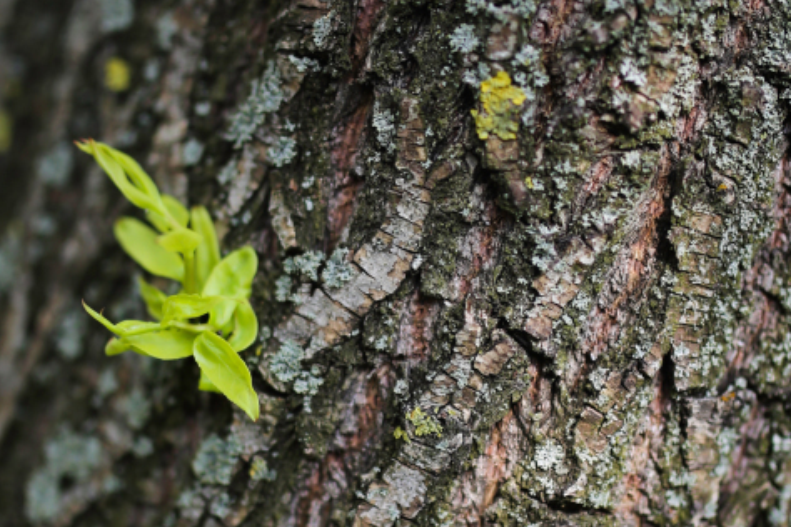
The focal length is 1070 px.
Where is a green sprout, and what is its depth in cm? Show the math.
Location: (199, 279)
Opposite edges: (92, 139), (249, 416)
Span in the image = √((249 - 92)² + (416 - 139)²) = 318 px
True span ≈ 6.1 cm
Depth = focal length · true span / span in the image = 1070 · 6.1 / 318 = 20.5 cm
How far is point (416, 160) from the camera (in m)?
0.20
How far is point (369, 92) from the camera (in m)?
0.20
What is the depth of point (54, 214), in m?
0.25
